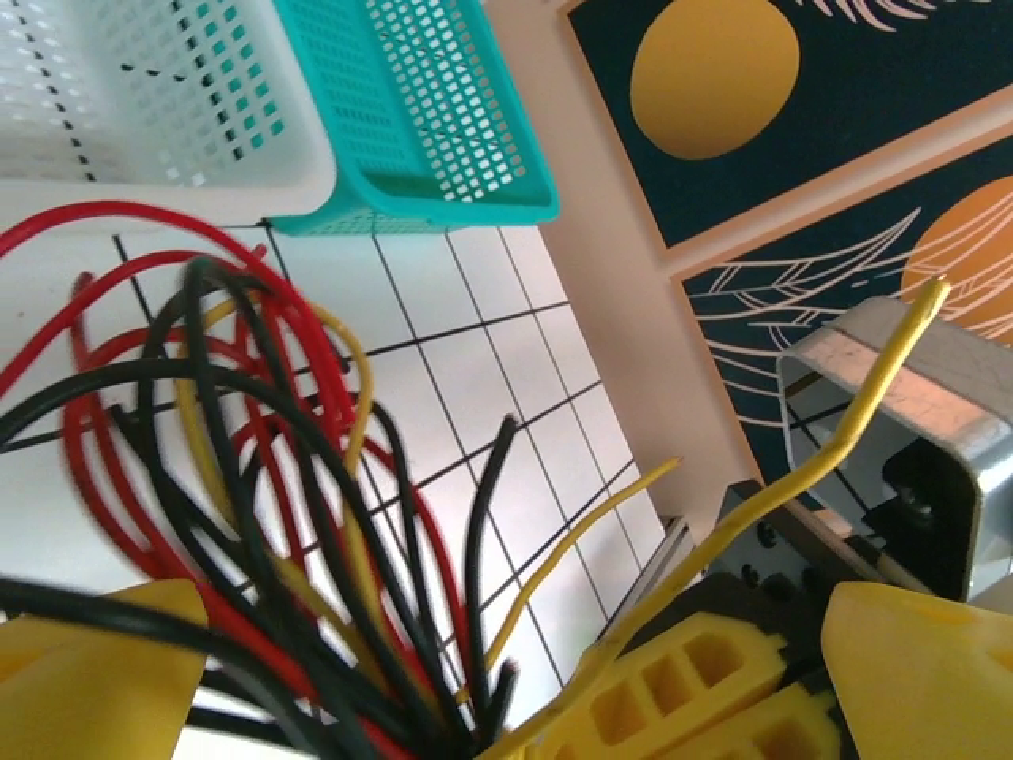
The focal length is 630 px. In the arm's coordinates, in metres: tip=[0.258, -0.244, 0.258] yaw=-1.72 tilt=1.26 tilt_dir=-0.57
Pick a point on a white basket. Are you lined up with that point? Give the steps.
White basket: pixel (174, 103)
Spot straight below the gripper: left of the image
Offset right in the image ≈ -0.036 m (measured parallel to the ground, though from here the point appears right of the landing spot)
Offset up in the image ≈ 0.287 m
Image right, in the arm's axes = (cos(yaw), sin(yaw)) = (cos(-1.72), sin(-1.72)) = (-0.149, -0.989)
Image up, in the arm's axes = (-sin(yaw), cos(yaw)) = (0.989, -0.149)
Move = offset right * image right + offset up * image up = -0.036 * (-0.149, -0.989) + 0.287 * (0.989, -0.149) = (0.289, -0.007) m
Target = tip + move = (0.258, -0.244) + (0.289, -0.007) = (0.547, -0.251) m
Distance to move = sqrt(0.289^2 + (-0.007)^2) = 0.289 m
Lined up (within 0.02 m)? 0.289 >= 0.02, so no
